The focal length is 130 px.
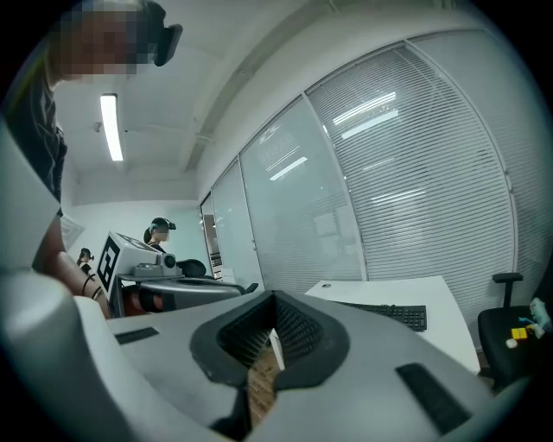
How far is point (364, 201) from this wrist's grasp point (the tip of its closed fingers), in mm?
833

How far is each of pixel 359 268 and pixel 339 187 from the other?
1.811 feet

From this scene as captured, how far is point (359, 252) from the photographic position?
0.734 metres

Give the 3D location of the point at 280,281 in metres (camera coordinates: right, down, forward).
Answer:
(0.030, 0.586, 1.239)

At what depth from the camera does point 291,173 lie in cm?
106.6

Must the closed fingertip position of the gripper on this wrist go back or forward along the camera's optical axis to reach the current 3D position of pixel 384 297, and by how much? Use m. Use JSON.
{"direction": "forward", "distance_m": 0.355}

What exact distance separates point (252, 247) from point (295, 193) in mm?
809

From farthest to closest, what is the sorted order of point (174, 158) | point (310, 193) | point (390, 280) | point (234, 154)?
point (174, 158) → point (234, 154) → point (310, 193) → point (390, 280)

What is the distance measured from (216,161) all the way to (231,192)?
78.6 centimetres

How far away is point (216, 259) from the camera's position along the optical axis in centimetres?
266.6

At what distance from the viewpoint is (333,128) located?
779 millimetres

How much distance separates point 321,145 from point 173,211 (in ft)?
10.324

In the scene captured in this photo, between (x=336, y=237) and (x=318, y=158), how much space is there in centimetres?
59.7

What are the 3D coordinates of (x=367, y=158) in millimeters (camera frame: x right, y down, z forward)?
(559, -403, 665)

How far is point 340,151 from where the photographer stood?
2.538 ft

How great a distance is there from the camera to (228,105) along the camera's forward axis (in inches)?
67.52

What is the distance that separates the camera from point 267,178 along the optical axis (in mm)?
1261

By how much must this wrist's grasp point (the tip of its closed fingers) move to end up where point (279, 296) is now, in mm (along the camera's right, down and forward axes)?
(9, 2, -16)

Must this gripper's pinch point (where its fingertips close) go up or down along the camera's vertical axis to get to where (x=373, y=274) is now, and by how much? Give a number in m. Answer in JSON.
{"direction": "down", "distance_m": 0.266}

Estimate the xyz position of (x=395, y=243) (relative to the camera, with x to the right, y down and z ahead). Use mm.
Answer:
(678, 118, 595)

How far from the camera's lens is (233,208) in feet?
5.669

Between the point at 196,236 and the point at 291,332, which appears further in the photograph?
the point at 196,236

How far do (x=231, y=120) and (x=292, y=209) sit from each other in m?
1.818

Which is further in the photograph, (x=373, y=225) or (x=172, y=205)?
(x=172, y=205)

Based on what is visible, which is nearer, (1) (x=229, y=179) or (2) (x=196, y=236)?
(1) (x=229, y=179)

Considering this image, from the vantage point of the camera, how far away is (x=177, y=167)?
8.820ft

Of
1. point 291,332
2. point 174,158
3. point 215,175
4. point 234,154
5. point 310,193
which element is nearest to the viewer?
point 291,332
